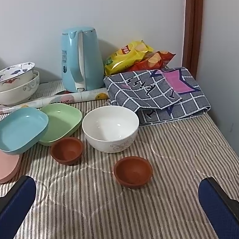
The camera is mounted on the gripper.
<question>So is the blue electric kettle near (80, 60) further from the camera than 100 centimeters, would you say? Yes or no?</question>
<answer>No.</answer>
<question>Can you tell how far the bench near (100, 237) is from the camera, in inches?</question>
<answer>10.6</answer>
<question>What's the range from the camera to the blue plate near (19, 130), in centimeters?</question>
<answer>42.9</answer>
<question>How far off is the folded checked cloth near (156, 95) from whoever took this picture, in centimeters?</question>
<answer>52.7</answer>
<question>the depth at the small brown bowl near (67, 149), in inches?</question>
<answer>16.2</answer>
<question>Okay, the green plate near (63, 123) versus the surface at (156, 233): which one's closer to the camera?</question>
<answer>surface at (156, 233)</answer>
